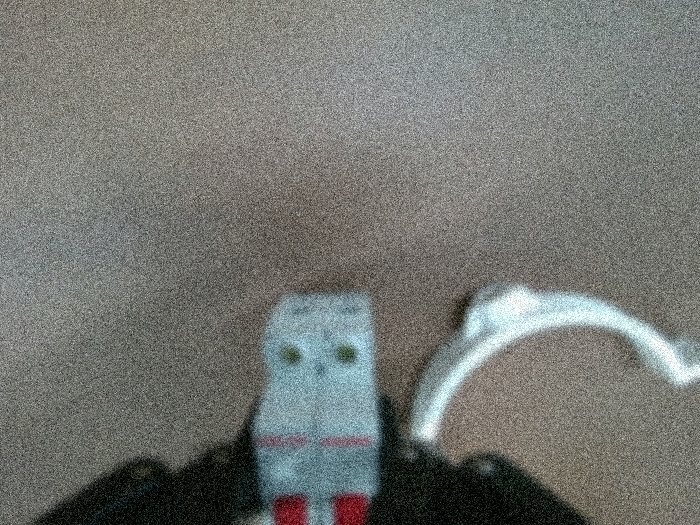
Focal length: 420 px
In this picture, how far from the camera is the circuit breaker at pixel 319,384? That's 136 millimetres.
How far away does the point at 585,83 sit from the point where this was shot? About 163 millimetres from the camera.
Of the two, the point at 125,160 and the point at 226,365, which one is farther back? The more distant is the point at 226,365.
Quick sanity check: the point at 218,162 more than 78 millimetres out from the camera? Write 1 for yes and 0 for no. 1
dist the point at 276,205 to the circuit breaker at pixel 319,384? Looks like 74 millimetres.
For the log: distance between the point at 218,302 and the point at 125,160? Straight line: 66 millimetres.
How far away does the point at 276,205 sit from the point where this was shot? Depth: 170 millimetres.
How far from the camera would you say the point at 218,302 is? About 179 millimetres.
